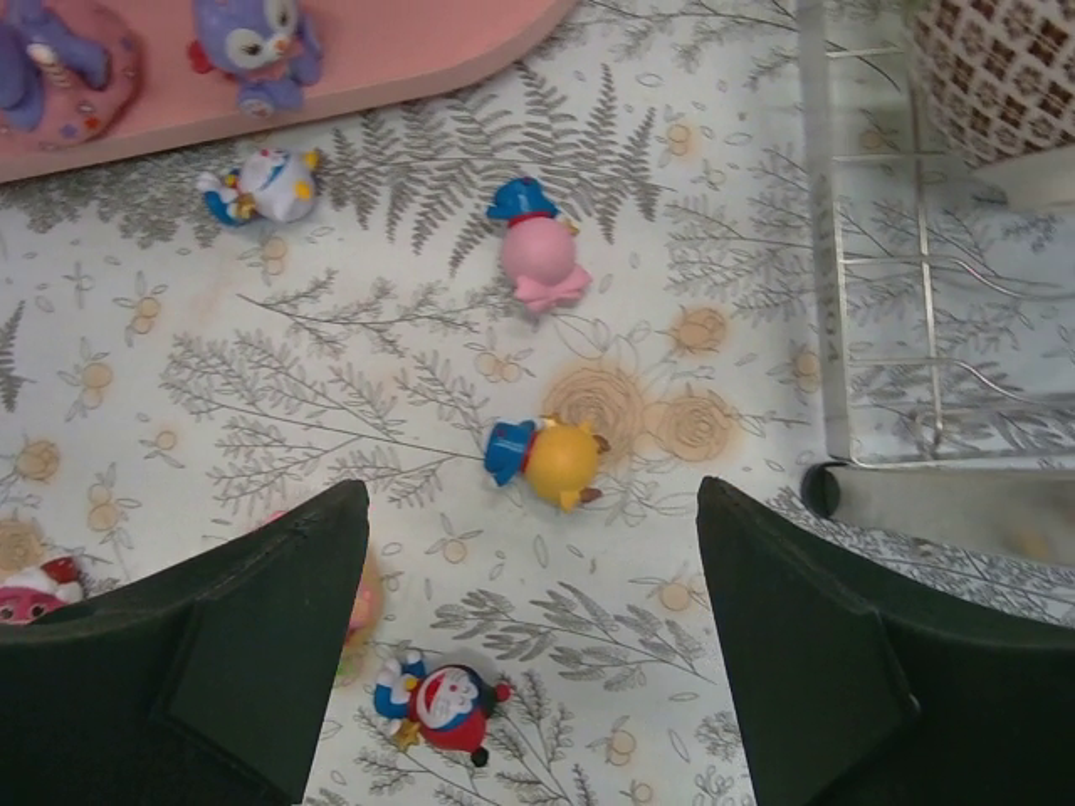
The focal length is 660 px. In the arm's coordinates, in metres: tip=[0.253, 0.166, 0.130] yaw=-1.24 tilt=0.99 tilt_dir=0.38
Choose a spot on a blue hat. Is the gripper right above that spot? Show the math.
Blue hat: pixel (509, 440)
Going straight down, the gripper lands at: (554, 491)
Offset right in the picture ≈ -0.017 m
Offset up in the picture ≈ 0.019 m
Picture right, in the arm's axes = (cos(yaw), sin(yaw)) = (cos(-1.24), sin(-1.24)) = (0.325, -0.946)
Picture up, in the arm's axes = (-sin(yaw), cos(yaw)) = (0.946, 0.325)
Move = offset right × picture right + offset up × picture up = -0.017 × (0.325, -0.946) + 0.019 × (0.946, 0.325) = (0.012, 0.022) m
Target = tip + move = (0.253, 0.166) + (0.012, 0.022) = (0.265, 0.188) m
Distance to move = √(0.012² + 0.022²) = 0.025 m
Lined up (within 0.02 m)? 0.025 ≥ 0.02, so no
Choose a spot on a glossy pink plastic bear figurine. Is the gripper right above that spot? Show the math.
Glossy pink plastic bear figurine: pixel (540, 242)
Going straight down, the gripper lands at: (554, 491)
Offset right in the picture ≈ -0.005 m
Offset up in the picture ≈ 0.094 m
Picture right, in the arm's axes = (cos(yaw), sin(yaw)) = (cos(-1.24), sin(-1.24)) = (0.325, -0.946)
Picture up, in the arm's axes = (-sin(yaw), cos(yaw)) = (0.946, 0.325)
Move = offset right × picture right + offset up × picture up = -0.005 × (0.325, -0.946) + 0.094 × (0.946, 0.325) = (0.087, 0.035) m
Target = tip + move = (0.253, 0.166) + (0.087, 0.035) = (0.340, 0.201) m
Distance to move = √(0.087² + 0.035²) = 0.094 m
Lined up (within 0.02 m)? 0.094 ≥ 0.02, so no
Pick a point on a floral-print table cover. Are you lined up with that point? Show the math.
Floral-print table cover: pixel (199, 373)
Going straight down, the gripper lands at: (554, 491)
Offset right in the picture ≈ -0.152 m
Offset up in the picture ≈ 0.049 m
Picture right, in the arm's axes = (cos(yaw), sin(yaw)) = (cos(-1.24), sin(-1.24)) = (0.325, -0.946)
Picture up, in the arm's axes = (-sin(yaw), cos(yaw)) = (0.946, 0.325)
Move = offset right × picture right + offset up × picture up = -0.152 × (0.325, -0.946) + 0.049 × (0.946, 0.325) = (-0.003, 0.160) m
Target = tip + move = (0.253, 0.166) + (-0.003, 0.160) = (0.250, 0.326) m
Distance to move = √((-0.003)² + 0.160²) = 0.160 m
Lined up (within 0.02 m)? 0.160 ≥ 0.02, so no
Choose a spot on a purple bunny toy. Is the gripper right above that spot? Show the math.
Purple bunny toy: pixel (262, 42)
Going straight down, the gripper lands at: (554, 491)
Offset right in the picture ≈ -0.094 m
Offset up in the picture ≈ 0.149 m
Picture right, in the arm's axes = (cos(yaw), sin(yaw)) = (cos(-1.24), sin(-1.24)) = (0.325, -0.946)
Picture up, in the arm's axes = (-sin(yaw), cos(yaw)) = (0.946, 0.325)
Move = offset right × picture right + offset up × picture up = -0.094 × (0.325, -0.946) + 0.149 × (0.946, 0.325) = (0.110, 0.137) m
Target = tip + move = (0.253, 0.166) + (0.110, 0.137) = (0.363, 0.303) m
Distance to move = √(0.110² + 0.137²) = 0.176 m
Lined up (within 0.02 m)? 0.176 ≥ 0.02, so no
